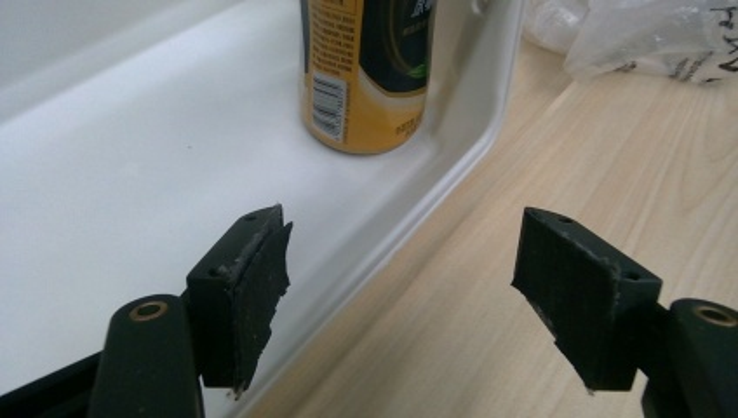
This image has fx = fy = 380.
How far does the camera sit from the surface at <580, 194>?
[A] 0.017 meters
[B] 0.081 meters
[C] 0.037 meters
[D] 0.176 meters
D
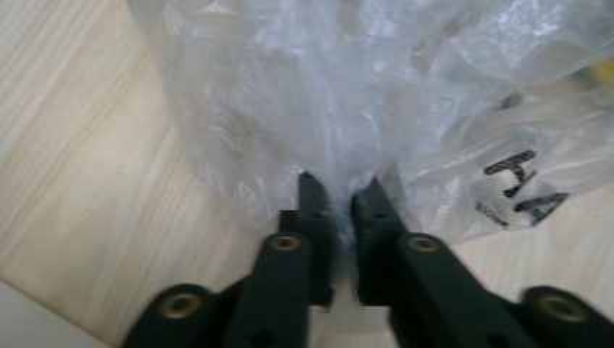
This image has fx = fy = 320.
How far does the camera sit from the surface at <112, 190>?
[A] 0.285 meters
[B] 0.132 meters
B
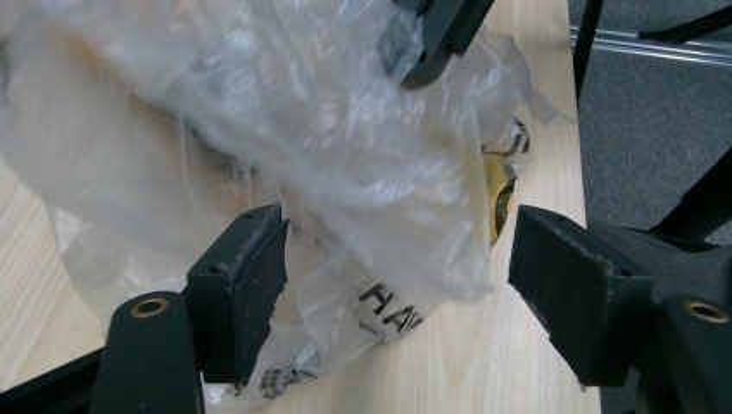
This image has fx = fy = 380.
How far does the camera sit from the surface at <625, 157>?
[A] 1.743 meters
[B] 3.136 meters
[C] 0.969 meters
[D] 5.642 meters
C
